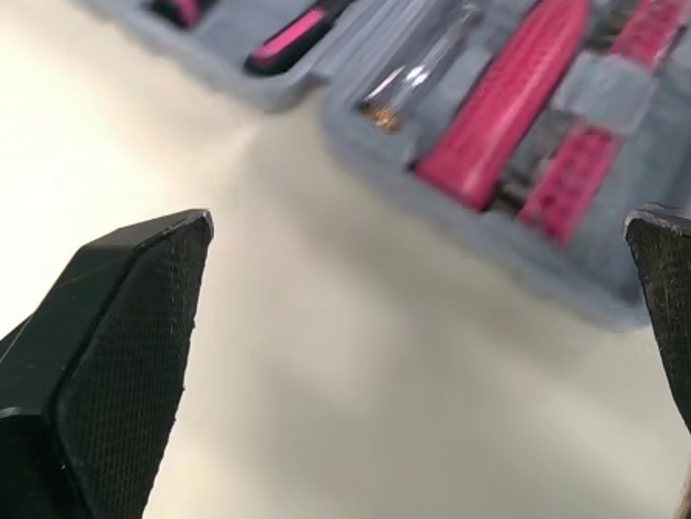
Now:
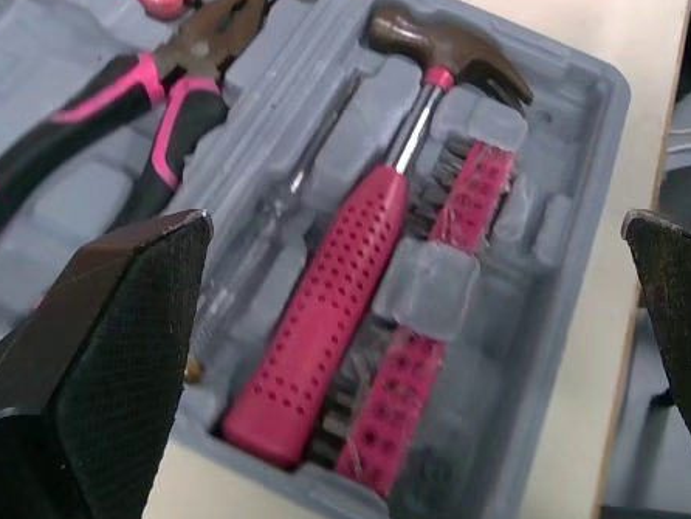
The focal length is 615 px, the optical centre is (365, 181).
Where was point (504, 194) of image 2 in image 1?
[682, 27]
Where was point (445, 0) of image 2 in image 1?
out of view
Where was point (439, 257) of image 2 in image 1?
[617, 70]
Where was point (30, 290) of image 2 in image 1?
[244, 44]
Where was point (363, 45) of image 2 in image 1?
out of view
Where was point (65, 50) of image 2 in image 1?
out of view
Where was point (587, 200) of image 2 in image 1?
out of view
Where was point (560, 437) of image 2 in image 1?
out of view
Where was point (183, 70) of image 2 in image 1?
out of view
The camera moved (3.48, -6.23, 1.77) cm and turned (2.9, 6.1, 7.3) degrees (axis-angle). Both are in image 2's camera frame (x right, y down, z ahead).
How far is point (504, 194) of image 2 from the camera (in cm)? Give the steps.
Match in image 1: (682, 27)
Lens distortion: small
With the camera's turn undone = (682, 27) rotated by (-2.9, -6.1, -7.3) degrees = (581, 33)
Parallax in y = 33 - 194 = -161 px
Pixels from centre = 33 - 181 = -148 px
Depth = (focal length * move down - pixels from centre * move ahead) / parallax = (615 * (-6.23) - (-148) * 1.77) / (-161) = (-3831.45 - (-261.96)) / (-161) = -3569.49 / (-161) = 22.2 cm
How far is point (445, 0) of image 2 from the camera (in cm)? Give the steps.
Match in image 1: out of view, so can't triangulate
Depth ≈ 26.2 cm
